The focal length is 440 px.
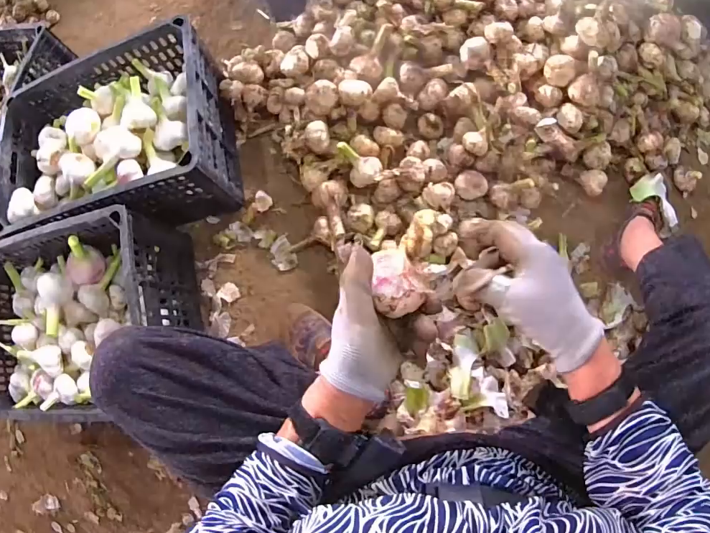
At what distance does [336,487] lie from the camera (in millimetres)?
366

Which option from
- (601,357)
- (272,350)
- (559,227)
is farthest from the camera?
(559,227)

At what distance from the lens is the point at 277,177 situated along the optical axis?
79.7 centimetres

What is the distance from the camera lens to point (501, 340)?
0.682 metres

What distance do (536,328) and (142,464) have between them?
2.433 feet

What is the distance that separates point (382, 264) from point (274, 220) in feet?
1.469

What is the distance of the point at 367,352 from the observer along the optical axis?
1.146ft

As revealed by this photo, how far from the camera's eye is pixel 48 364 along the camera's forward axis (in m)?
0.562

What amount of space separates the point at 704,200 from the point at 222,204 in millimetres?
1006

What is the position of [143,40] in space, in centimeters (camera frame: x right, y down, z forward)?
(-36.7, -37.9, 61.7)

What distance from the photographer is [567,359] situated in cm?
32.1

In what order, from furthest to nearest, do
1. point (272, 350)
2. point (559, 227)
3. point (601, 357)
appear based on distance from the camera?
point (559, 227) → point (272, 350) → point (601, 357)

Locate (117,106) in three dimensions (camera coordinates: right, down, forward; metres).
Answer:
(-0.406, -0.263, 0.632)

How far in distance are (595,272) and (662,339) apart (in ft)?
1.135

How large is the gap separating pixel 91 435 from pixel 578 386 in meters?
0.856

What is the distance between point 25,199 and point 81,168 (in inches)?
5.38

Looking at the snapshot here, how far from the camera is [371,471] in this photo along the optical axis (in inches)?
14.26

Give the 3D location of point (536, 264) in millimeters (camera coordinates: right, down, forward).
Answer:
(148, 0, 338)

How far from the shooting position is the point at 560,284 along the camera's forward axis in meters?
0.326

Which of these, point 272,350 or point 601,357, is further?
point 272,350

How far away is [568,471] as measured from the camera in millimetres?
397

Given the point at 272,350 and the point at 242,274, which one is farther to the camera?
the point at 242,274
